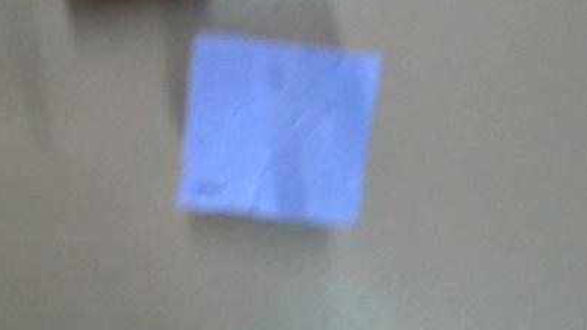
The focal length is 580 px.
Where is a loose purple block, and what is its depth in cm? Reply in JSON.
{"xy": [277, 130], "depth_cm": 19.4}
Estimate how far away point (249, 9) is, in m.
0.247
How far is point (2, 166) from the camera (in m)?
0.261
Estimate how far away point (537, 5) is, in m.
0.240
